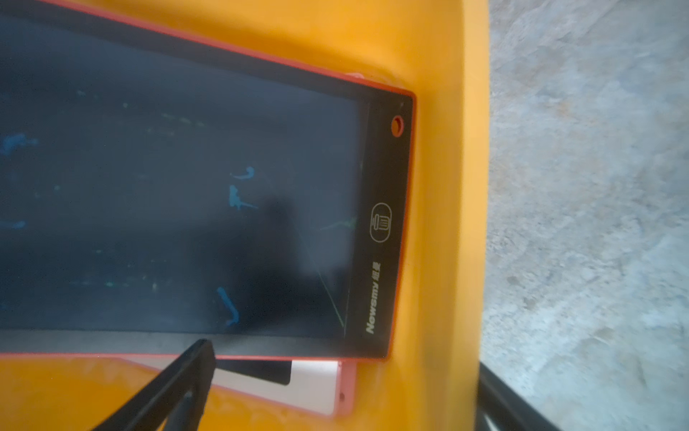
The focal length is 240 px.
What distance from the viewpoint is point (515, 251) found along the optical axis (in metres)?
0.13

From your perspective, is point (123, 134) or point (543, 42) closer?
point (123, 134)

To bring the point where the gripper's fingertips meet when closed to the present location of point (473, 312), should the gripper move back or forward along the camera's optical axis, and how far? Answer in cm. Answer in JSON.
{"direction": "back", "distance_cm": 2.2}

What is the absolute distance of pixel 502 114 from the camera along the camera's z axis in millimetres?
136

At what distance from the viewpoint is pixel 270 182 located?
11.6cm

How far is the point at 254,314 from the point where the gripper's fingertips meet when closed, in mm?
41

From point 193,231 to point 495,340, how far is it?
161 mm

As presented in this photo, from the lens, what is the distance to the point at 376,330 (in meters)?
0.11

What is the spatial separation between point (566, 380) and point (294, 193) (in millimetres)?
161

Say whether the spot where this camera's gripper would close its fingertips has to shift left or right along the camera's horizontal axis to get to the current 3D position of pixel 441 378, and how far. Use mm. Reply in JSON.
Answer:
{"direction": "right", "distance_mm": 35}

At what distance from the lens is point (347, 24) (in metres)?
0.12

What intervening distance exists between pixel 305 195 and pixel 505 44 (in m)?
0.14

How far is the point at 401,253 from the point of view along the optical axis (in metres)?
0.12

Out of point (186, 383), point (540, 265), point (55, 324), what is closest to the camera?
point (186, 383)

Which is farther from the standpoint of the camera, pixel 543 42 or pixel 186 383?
pixel 543 42

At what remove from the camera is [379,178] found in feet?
0.38

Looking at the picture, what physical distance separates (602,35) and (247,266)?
217 millimetres

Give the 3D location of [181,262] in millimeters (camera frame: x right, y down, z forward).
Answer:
(-68, 20, 110)

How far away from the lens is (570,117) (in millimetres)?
129

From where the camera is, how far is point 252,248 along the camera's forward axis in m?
0.11

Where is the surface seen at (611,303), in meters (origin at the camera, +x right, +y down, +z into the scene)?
(0.138, 0.040, 0.119)

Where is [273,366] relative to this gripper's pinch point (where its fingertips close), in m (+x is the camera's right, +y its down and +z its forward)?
(-0.032, 0.025, 0.035)

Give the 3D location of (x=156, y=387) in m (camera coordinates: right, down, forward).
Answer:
(-0.050, 0.046, 0.069)

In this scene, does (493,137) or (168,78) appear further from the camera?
(493,137)

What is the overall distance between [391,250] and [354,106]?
67mm

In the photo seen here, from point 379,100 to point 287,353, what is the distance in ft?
0.40

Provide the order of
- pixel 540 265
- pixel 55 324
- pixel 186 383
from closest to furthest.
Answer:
pixel 186 383 < pixel 55 324 < pixel 540 265
